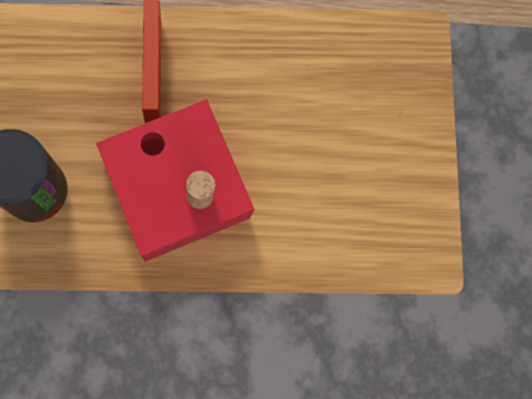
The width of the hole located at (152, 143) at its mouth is 2cm.
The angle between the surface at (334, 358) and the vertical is 90°.
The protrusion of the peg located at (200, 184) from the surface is 6cm.
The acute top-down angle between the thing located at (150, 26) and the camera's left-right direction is 89°.
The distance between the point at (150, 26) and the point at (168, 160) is 14cm.
